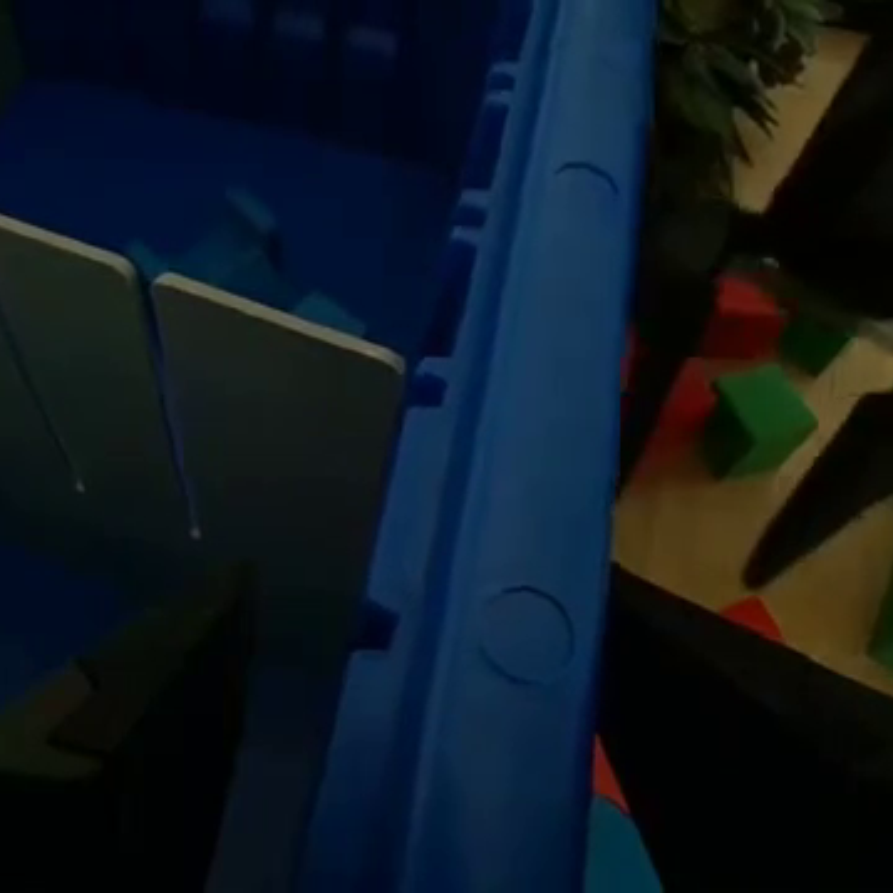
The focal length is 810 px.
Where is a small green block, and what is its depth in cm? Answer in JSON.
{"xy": [765, 422], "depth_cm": 29.3}
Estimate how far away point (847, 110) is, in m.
0.204
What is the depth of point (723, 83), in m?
0.378
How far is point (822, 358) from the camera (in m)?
0.329
